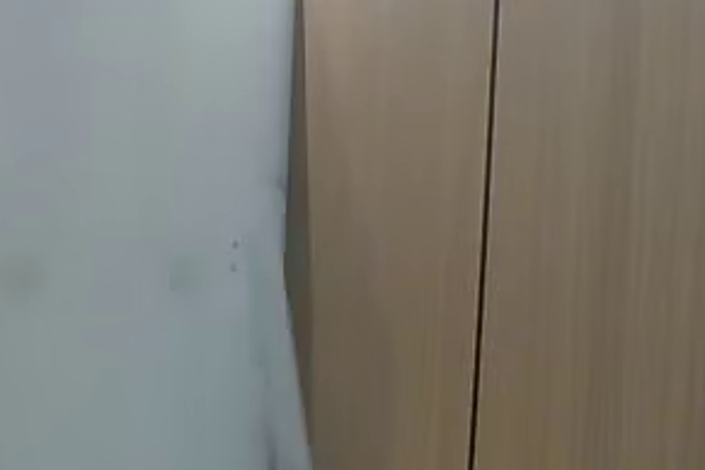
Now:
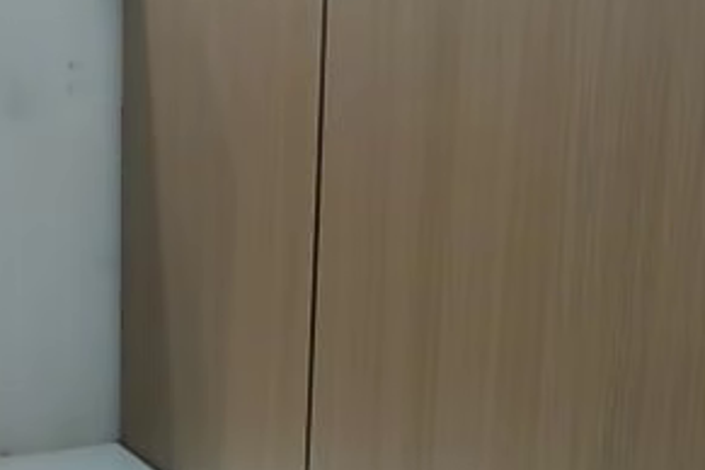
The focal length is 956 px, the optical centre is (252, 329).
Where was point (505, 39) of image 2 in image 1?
[676, 245]
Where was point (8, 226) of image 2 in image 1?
[166, 395]
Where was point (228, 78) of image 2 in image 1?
[388, 262]
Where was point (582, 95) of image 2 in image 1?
out of view
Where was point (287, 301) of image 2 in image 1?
out of view
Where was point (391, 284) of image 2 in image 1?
out of view
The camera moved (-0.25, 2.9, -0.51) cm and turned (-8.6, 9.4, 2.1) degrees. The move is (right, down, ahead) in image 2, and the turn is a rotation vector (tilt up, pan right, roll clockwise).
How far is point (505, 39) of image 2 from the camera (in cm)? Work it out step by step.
Match in image 1: (676, 245)
Lens distortion: small
Without the rotation = (676, 245) rotated by (8.6, -9.4, -2.1) degrees = (502, 94)
Disparity in y = 94 - 39 = 55 px
Pixels from centre = 94 - 329 = -235 px
Depth = (focal length · move down - pixels from centre · move ahead) / disparity = (956 · 2.9 - (-235) · (-0.51)) / 55 = (2772.4 - 119.85) / 55 = 2652.55 / 55 = 48.2 cm
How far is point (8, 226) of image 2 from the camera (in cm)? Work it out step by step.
Match in image 1: (166, 395)
Lens distortion: small
Without the rotation = (166, 395) rotated by (8.6, -9.4, -2.1) degrees = (4, 257)
Disparity in y = 257 - 226 = 31 px
Pixels from centre = 257 - 329 = -72 px
Depth = (focal length · move down - pixels from centre · move ahead) / disparity = (956 · 2.9 - (-72) · (-0.51)) / 31 = (2772.4 - 36.72) / 31 = 2735.68 / 31 = 88.2 cm
